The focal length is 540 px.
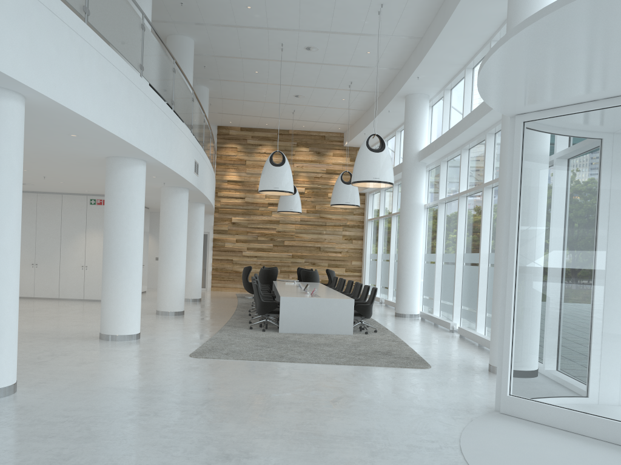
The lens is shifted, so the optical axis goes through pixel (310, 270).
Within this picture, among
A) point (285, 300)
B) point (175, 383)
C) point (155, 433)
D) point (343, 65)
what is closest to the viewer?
point (155, 433)

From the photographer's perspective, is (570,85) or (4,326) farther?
(4,326)

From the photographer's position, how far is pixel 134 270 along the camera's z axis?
9162mm

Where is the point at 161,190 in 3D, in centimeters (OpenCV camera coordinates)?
(-362, -192, 1303)

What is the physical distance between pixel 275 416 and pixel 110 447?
5.15ft

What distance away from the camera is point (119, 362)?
738cm

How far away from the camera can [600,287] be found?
4958 millimetres

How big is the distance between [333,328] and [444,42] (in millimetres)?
6373

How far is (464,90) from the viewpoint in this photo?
1244 cm

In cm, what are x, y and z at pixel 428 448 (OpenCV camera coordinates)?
(98, 150, 449)

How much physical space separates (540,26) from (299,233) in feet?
61.1

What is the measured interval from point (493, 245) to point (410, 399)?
18.4ft

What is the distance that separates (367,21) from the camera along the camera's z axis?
1161 cm

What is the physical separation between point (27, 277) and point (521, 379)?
1436 cm

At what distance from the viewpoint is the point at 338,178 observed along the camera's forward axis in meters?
15.7

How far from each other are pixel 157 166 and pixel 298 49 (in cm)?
559

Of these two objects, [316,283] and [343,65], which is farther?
[316,283]

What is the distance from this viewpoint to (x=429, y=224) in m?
15.4

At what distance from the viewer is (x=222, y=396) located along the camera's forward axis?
5.86 m

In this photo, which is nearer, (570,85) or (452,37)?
(570,85)

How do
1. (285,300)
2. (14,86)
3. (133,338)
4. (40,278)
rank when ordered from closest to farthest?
(14,86)
(133,338)
(285,300)
(40,278)

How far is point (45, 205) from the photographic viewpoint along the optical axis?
15.4m

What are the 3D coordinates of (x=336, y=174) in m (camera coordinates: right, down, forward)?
(1.08, -3.90, 22.05)
